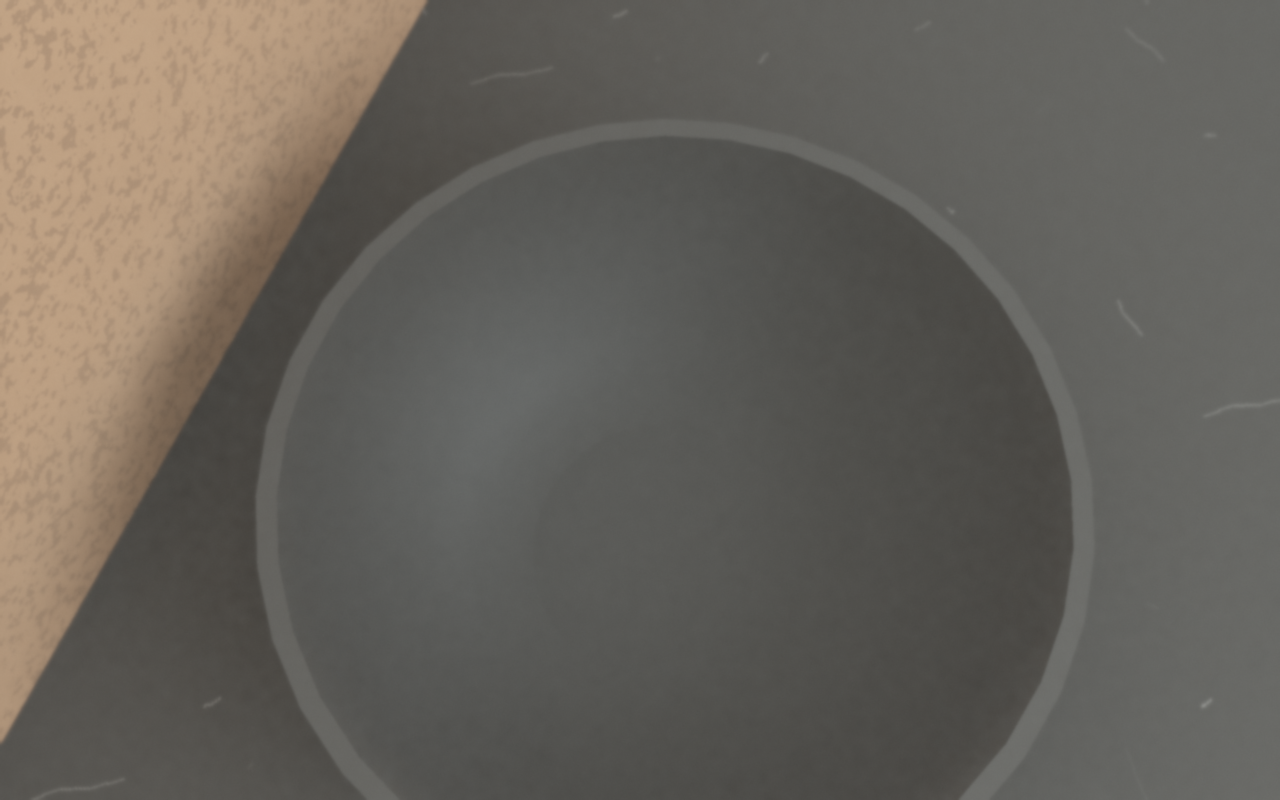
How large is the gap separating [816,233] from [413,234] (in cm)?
6.7

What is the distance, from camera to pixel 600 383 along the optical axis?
9.88 inches

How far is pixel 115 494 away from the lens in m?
0.238

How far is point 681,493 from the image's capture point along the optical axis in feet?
0.806

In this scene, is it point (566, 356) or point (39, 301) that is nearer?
point (39, 301)

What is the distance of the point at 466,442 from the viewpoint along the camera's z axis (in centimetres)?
24.2

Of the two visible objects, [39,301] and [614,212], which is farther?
[614,212]

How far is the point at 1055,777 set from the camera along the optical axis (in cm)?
23.5

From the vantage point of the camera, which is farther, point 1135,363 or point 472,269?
point 1135,363

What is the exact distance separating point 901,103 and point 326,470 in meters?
0.135

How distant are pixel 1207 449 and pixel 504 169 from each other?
137mm

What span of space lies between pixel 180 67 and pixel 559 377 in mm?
82

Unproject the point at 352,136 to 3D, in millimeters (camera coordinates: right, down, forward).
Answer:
(-56, -51, 272)

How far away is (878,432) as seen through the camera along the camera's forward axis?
242mm

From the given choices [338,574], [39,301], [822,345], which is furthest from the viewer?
[822,345]

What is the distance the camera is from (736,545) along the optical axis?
0.243 metres

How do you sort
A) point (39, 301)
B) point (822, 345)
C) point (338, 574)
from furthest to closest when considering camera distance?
point (822, 345) → point (338, 574) → point (39, 301)

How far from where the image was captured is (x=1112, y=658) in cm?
24.1

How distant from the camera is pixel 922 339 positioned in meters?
0.231

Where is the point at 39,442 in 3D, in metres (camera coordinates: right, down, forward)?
(-0.089, 0.006, 0.208)

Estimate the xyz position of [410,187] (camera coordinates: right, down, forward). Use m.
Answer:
(-0.044, -0.041, 0.269)

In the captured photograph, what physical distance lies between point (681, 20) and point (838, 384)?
8.7cm

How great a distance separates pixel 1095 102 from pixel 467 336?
13.5cm
